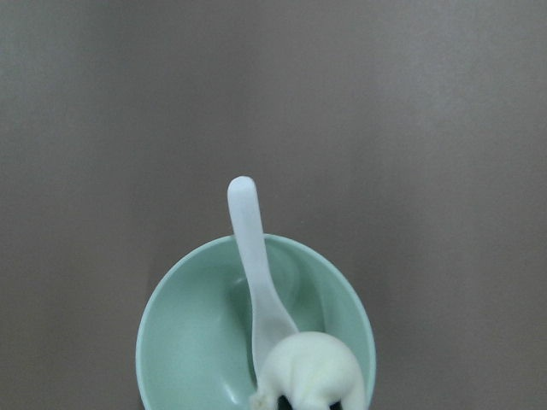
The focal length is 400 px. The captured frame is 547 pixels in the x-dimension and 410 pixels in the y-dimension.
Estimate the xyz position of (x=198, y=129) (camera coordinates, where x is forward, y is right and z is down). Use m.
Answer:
(0.291, -0.056, -0.055)

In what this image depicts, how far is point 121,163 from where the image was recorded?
11.61 inches

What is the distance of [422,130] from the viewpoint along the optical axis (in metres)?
0.266

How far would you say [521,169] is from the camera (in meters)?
0.251

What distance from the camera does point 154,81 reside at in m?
0.305

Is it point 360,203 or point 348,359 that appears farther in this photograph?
point 360,203

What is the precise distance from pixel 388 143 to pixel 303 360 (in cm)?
16.1

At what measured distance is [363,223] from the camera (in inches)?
10.22

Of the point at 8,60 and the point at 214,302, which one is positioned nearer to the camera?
the point at 214,302

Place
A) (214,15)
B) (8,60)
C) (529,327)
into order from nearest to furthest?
(529,327), (214,15), (8,60)

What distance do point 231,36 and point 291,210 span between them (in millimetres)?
144

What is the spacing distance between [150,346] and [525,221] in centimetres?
23.7

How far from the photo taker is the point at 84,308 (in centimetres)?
27.7

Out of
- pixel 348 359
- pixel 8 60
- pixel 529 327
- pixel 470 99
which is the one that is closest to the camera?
pixel 348 359

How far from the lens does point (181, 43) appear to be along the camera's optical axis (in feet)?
1.009

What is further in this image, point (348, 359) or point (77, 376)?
point (77, 376)

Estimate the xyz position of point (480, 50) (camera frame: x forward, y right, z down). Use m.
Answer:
(0.270, 0.141, -0.105)

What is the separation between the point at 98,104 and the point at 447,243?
0.273 m

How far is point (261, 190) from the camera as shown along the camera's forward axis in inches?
10.81

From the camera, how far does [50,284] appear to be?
0.284 m

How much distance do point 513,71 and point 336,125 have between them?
4.83 inches

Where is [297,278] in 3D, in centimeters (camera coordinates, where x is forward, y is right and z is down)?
(24.7, 1.4, 4.6)

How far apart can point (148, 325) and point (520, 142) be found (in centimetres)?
25.6
